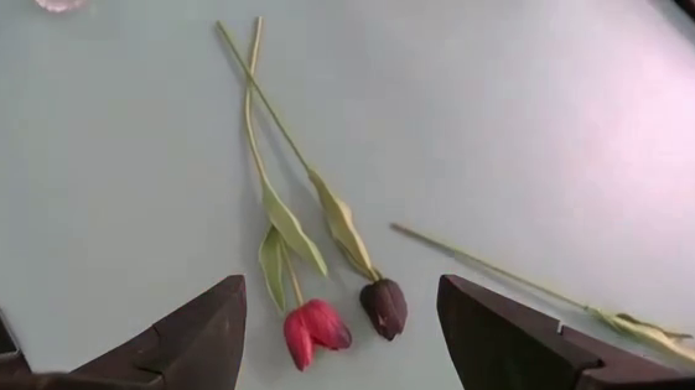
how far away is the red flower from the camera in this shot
Around 0.30 metres

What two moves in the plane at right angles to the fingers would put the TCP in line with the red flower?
Left by 0.01 metres, down by 0.13 metres

